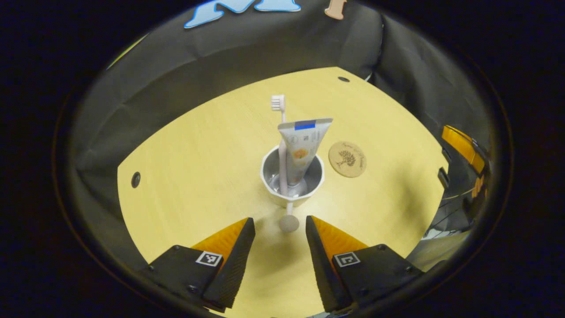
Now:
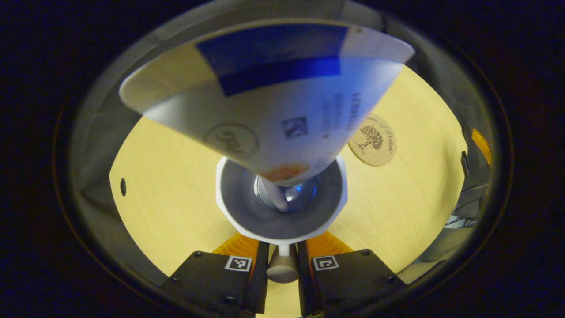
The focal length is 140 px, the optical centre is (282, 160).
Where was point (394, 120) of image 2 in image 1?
[367, 146]
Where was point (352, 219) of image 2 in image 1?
[331, 214]
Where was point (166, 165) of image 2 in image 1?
[186, 166]
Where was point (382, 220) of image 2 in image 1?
[358, 218]
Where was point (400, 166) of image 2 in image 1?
[370, 178]
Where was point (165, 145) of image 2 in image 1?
[187, 151]
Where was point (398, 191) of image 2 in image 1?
[369, 196]
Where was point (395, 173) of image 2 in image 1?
[366, 183]
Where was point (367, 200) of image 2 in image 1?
[343, 201]
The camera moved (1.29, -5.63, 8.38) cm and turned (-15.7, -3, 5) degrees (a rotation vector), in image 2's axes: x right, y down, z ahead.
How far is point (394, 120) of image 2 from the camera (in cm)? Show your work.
Match in image 1: (367, 146)
Lens distortion: too large to triangulate
Estimated depth ~ 19.7 cm
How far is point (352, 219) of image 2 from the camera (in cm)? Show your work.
Match in image 1: (331, 214)
Lens distortion: too large to triangulate
Estimated depth ~ 16.8 cm
